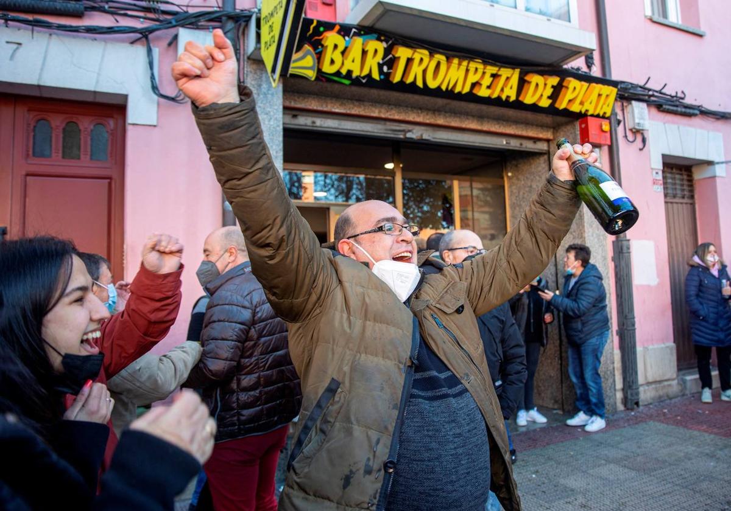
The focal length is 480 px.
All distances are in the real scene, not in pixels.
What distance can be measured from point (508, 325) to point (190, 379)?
7.05 feet

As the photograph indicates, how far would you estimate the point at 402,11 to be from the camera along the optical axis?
4.54 m

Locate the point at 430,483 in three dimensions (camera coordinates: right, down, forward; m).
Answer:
(0.22, 0.79, 1.65)

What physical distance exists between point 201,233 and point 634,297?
18.9 ft

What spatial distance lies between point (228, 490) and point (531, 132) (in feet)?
19.1

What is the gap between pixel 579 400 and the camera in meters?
5.85

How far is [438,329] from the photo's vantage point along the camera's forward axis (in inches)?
71.9

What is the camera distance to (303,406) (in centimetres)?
168

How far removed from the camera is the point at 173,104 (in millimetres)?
4391

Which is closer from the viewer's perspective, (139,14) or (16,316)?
(16,316)

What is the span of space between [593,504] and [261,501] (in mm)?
2602

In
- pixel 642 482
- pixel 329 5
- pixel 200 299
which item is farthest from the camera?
pixel 329 5

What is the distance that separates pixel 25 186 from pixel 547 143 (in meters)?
6.25

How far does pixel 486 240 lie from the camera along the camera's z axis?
24.1ft

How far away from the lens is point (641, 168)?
6824 mm

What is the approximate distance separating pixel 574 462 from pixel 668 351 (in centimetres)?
320

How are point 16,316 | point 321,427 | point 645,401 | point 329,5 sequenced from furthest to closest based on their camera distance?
point 645,401 > point 329,5 > point 321,427 > point 16,316

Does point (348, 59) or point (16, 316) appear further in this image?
point (348, 59)

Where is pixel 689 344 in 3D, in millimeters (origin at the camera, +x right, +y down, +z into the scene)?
(5065, 1396, 7477)

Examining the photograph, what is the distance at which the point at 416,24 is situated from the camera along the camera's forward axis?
15.8 feet

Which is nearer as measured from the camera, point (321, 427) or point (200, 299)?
point (321, 427)

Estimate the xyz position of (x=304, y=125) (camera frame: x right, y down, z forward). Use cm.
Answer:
(-67, -143, 521)

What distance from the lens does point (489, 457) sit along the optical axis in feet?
6.11
